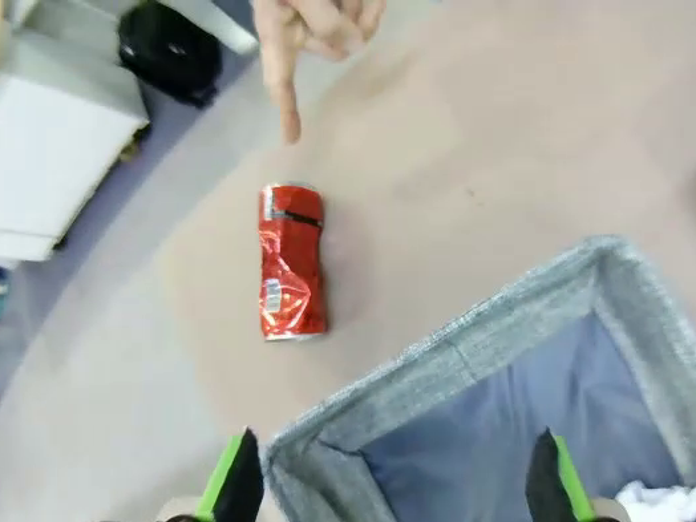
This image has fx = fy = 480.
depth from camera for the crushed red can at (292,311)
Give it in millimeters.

369 millimeters

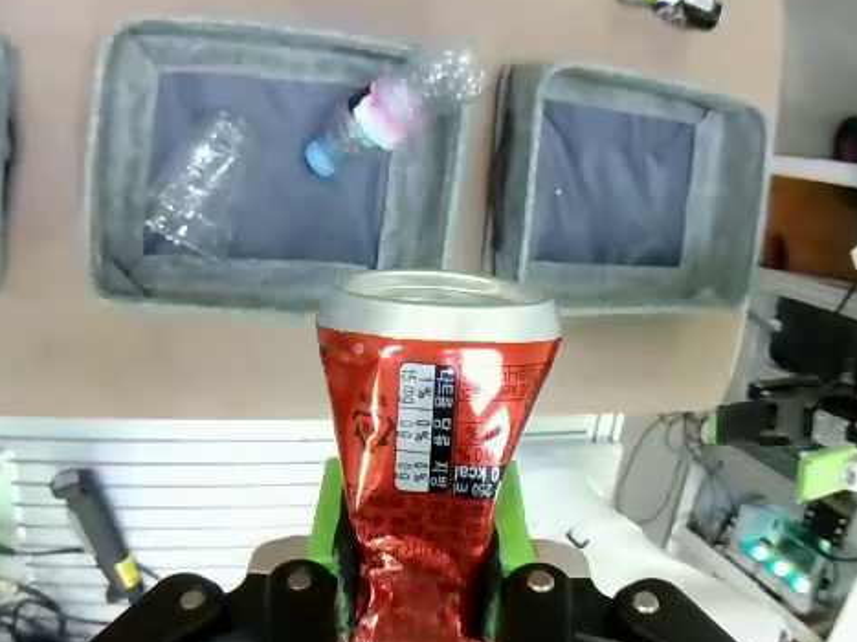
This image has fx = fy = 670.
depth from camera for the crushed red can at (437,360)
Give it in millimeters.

107 millimeters

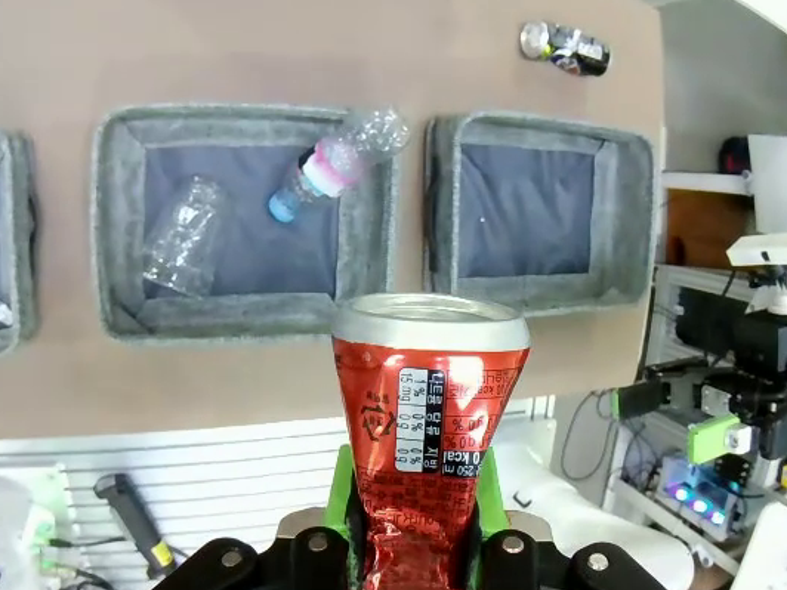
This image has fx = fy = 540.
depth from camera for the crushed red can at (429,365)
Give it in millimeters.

109 millimeters

